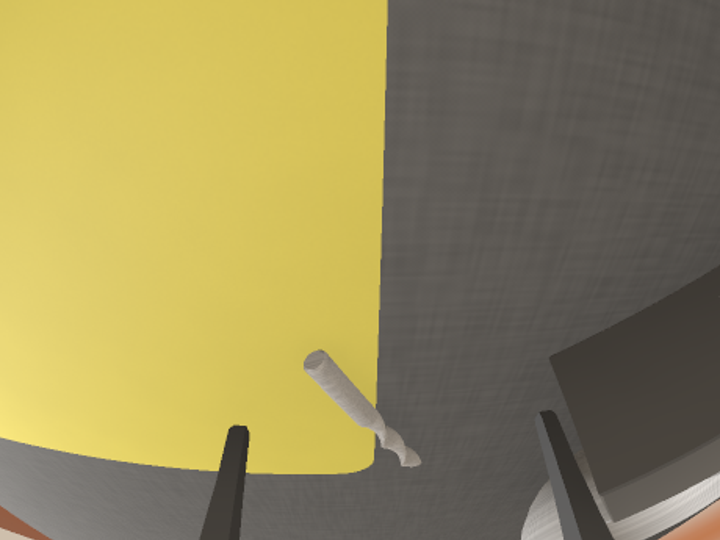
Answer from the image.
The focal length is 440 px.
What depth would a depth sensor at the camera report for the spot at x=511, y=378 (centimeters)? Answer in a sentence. That's 12.0 centimeters.
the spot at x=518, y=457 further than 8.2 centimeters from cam yes
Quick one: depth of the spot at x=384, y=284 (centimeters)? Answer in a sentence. That's 9.3 centimeters.
